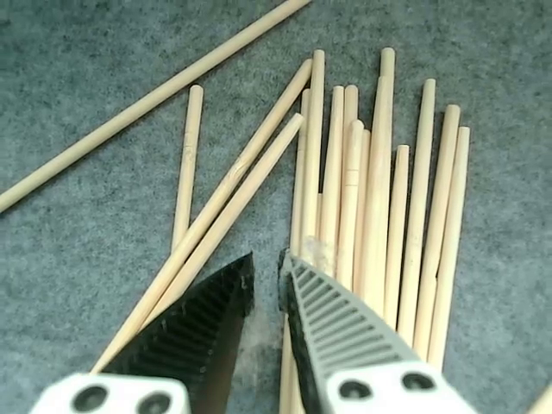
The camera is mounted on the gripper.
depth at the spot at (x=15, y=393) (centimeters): 13.7
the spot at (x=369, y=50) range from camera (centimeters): 15.5
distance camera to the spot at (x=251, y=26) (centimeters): 15.3
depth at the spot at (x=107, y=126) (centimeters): 14.8
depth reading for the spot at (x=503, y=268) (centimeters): 14.7
